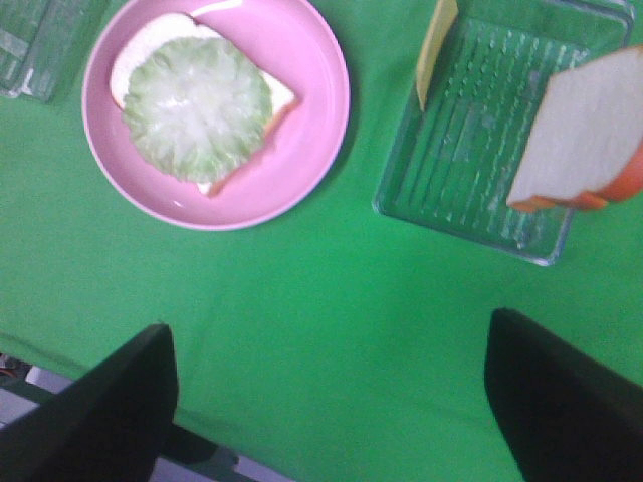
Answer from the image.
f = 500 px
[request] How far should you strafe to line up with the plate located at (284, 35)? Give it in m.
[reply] left 0.023 meters
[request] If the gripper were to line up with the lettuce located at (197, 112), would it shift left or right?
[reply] left
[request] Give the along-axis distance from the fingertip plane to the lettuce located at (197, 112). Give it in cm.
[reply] 29.7 centimeters
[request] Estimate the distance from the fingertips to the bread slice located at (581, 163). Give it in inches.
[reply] 10.0 inches
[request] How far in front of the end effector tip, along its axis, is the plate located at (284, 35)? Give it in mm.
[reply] 338 millimeters
